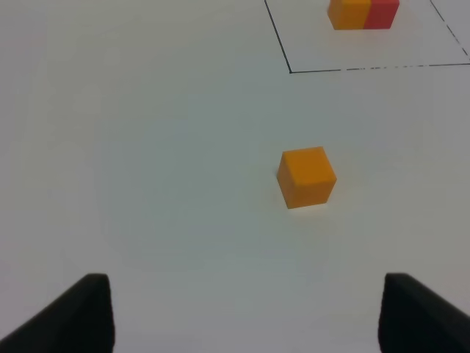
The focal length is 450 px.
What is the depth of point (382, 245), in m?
0.323
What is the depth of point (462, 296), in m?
0.300
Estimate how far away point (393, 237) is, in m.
0.328
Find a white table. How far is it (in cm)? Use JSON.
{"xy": [147, 147], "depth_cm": 37.8}
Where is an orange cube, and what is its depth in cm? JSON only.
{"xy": [307, 176], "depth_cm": 32.5}
